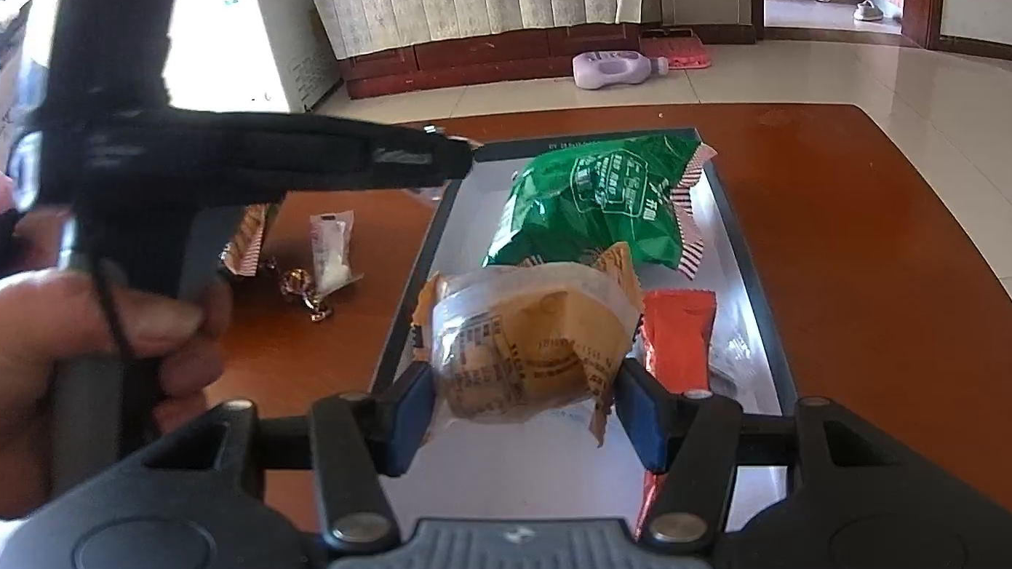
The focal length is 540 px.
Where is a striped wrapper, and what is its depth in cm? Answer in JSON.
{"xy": [247, 243], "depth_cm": 32.2}
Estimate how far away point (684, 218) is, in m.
0.26
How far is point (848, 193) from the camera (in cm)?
34.1
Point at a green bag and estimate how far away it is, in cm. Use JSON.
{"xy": [596, 206], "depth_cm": 25.8}
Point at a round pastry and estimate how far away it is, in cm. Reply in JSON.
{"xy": [524, 342], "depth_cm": 11.4}
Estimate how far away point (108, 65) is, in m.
0.10
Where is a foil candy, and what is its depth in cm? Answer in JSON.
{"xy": [303, 283], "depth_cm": 32.9}
